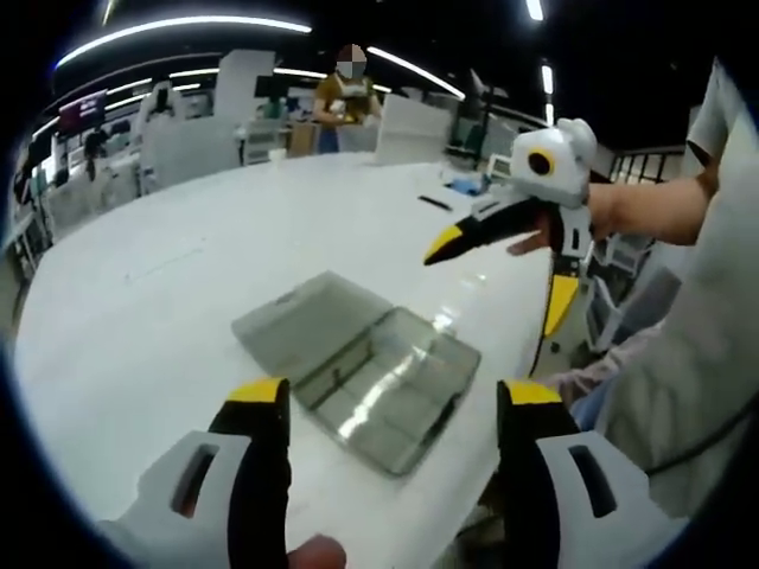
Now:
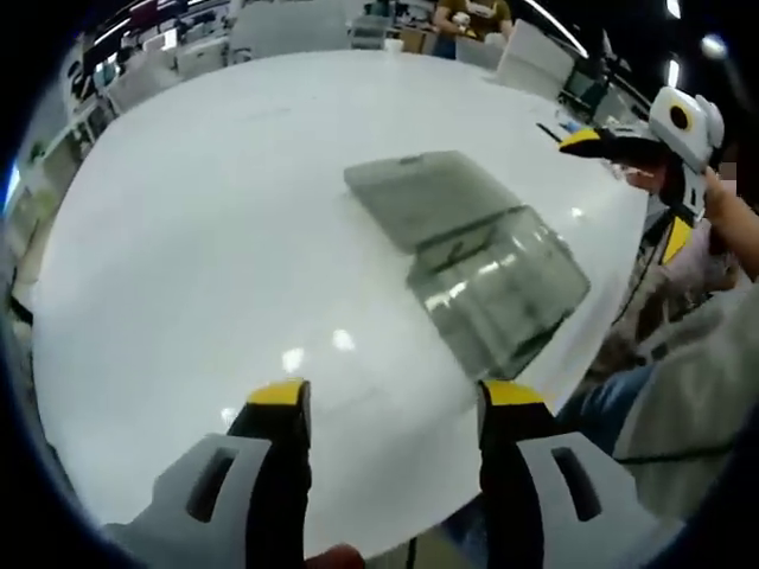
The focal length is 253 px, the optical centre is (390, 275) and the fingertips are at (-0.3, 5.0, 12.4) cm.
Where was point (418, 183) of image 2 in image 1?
[295, 316]
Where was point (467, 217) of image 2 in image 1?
[344, 338]
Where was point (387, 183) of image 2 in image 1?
[268, 326]
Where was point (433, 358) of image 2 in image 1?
[342, 472]
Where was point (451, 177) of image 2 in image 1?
[324, 300]
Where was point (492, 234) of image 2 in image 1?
[370, 346]
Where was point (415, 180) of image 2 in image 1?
[293, 314]
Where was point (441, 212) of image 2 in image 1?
[319, 341]
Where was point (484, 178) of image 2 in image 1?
[355, 292]
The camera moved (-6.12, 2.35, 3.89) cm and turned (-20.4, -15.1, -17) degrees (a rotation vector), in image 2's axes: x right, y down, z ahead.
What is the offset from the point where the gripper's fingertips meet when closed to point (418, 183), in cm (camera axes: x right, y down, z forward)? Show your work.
Match in image 1: (295, 316)
Lens distortion: too large to triangulate
Estimated depth ~ 26.9 cm
Right of the camera ~ 3.1 cm
Down from the camera ~ -10.3 cm
Offset = (right, down, depth) - fingertips = (3.1, -10.3, 26.9) - (-0.3, 5.0, 12.4) = (3.4, -15.3, 14.5) cm
Is that point where the fingertips would close? no
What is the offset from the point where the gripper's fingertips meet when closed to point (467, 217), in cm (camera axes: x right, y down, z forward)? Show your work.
Match in image 1: (344, 338)
Lens distortion: too large to triangulate
Estimated depth ~ 25.5 cm
Right of the camera ~ 8.2 cm
Down from the camera ~ -6.1 cm
Offset = (right, down, depth) - fingertips = (8.2, -6.1, 25.5) - (-0.3, 5.0, 12.4) = (8.5, -11.1, 13.1) cm
Is that point where the fingertips would close? no
